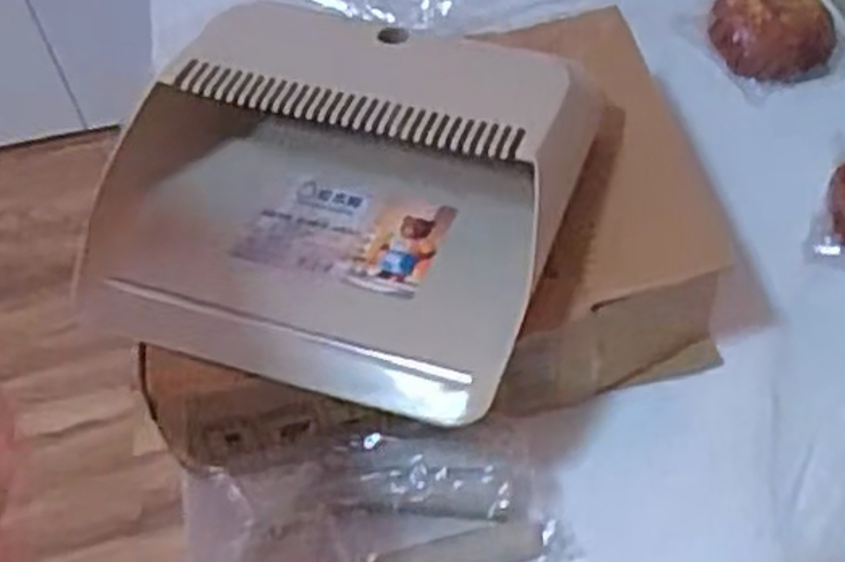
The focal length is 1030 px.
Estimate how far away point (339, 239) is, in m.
0.57
